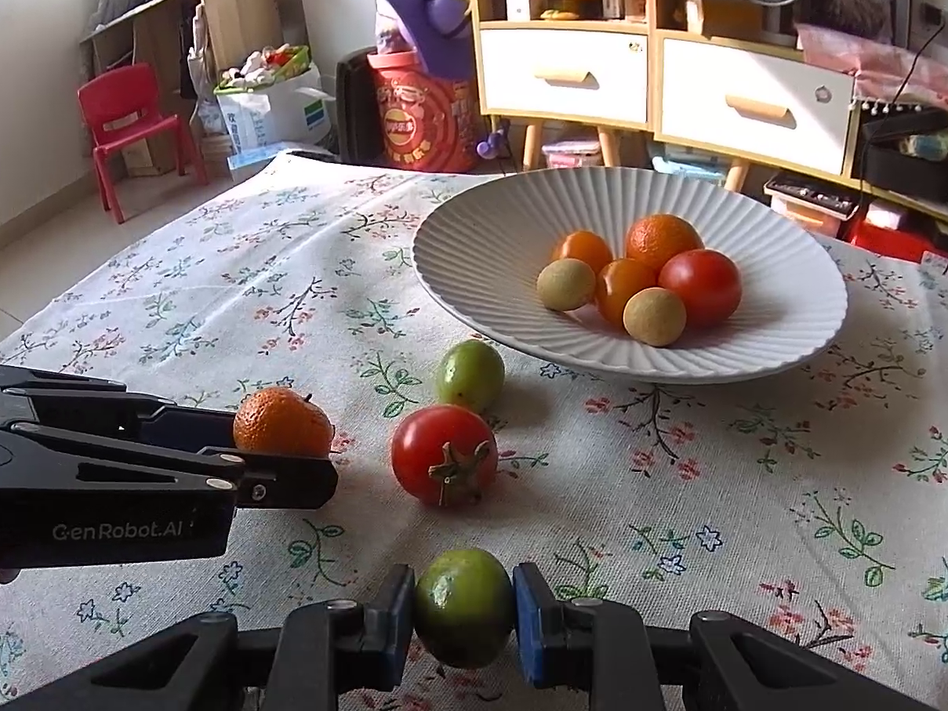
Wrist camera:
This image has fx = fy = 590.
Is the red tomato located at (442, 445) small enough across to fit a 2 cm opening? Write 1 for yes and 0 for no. 0
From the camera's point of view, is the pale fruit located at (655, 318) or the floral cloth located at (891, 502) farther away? Of the two, the floral cloth located at (891, 502) and the pale fruit located at (655, 318), the farther is the pale fruit.
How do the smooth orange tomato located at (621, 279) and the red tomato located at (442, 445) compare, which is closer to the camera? Between the smooth orange tomato located at (621, 279) and the red tomato located at (442, 445), the one closer to the camera is the red tomato.
